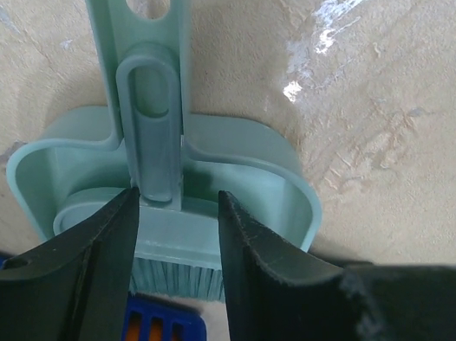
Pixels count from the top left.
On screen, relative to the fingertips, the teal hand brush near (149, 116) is higher.
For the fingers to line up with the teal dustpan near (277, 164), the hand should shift 4 centimetres to the right.
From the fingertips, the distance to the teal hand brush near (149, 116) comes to 4 centimetres.
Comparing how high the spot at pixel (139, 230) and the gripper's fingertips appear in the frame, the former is lower.
